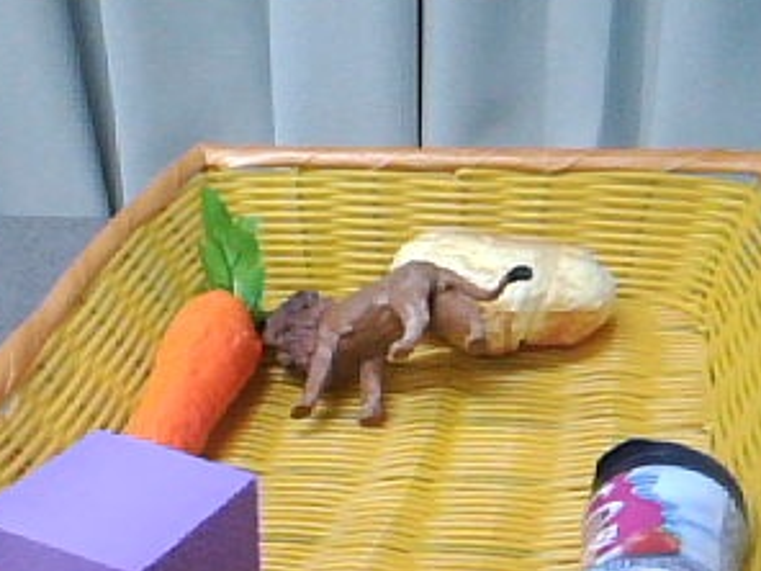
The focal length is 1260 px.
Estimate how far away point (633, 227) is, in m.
0.582
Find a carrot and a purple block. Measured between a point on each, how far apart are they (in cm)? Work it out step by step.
Carrot: at (206, 356), depth ≈ 50.4 cm
Purple block: at (122, 554), depth ≈ 33.4 cm
Difference in the image plane ≈ 6.8 cm
Depth difference = 50.4 − 33.4 = 17.0 cm
Total distance = √(difference in the image plane² + depth difference²) = √(6.8² + 17.0²) = 18.3 cm
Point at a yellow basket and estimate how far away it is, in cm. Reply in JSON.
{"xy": [425, 533], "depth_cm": 44.7}
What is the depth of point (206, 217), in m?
0.561
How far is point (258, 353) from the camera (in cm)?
53.2
